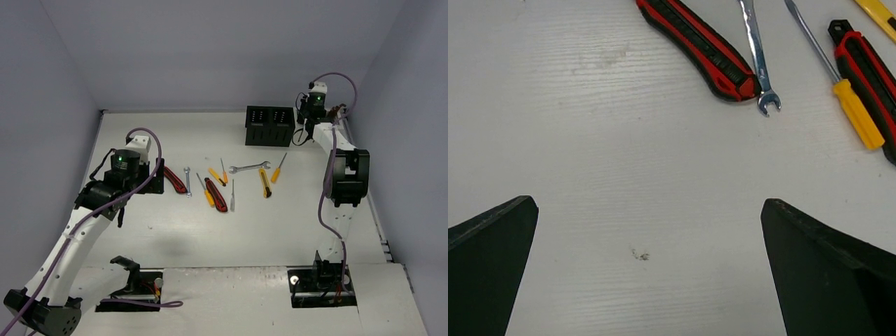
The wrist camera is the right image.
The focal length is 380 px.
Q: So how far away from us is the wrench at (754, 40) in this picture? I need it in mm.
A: Looks like 353 mm.
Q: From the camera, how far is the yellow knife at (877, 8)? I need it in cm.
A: Somewhere near 34.5 cm.
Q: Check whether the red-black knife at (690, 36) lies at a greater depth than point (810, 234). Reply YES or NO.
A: YES.
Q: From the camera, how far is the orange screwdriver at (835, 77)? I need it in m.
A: It's about 0.351 m away.
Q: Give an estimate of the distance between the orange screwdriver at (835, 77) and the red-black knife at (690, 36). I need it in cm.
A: About 13.9 cm, straight-line.
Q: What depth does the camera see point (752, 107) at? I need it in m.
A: It's 0.356 m away.
